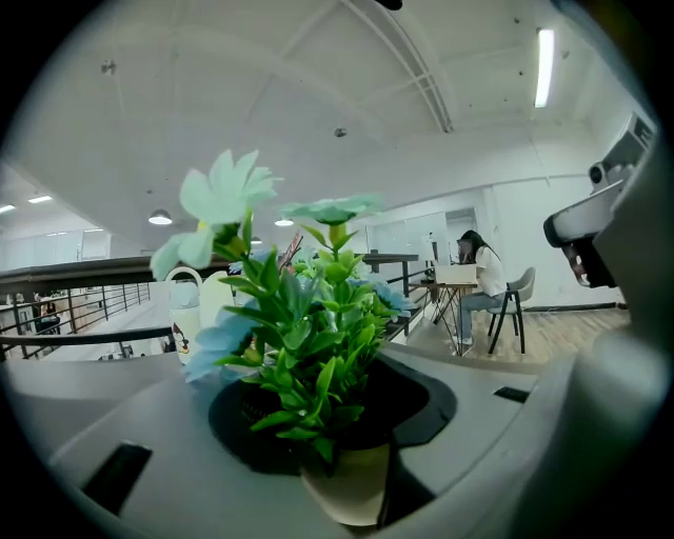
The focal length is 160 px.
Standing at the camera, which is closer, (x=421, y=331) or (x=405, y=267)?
(x=421, y=331)

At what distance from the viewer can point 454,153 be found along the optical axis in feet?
6.926

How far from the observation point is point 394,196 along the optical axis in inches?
122.30

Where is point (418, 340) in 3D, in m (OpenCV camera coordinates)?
(0.661, 0.575, 1.139)

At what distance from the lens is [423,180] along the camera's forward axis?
262.7 cm

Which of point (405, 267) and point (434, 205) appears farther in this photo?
point (434, 205)

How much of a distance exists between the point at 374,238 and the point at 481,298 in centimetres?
451.0

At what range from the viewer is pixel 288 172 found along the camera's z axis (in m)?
3.694

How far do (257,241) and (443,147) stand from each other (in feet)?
20.883

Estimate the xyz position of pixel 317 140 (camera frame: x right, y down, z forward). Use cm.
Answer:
(-39.5, -267.3, 275.1)

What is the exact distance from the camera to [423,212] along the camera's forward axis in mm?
4099

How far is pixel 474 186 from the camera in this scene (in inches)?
79.99

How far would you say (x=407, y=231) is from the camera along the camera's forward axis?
4735 mm

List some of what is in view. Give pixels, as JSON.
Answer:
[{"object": "cream pot", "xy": [348, 485]}]

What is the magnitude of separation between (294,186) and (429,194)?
3692 mm

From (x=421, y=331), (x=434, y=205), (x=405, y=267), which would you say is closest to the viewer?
(x=421, y=331)

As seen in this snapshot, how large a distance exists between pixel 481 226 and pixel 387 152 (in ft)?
10.259

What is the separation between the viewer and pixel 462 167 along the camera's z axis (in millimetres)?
2089
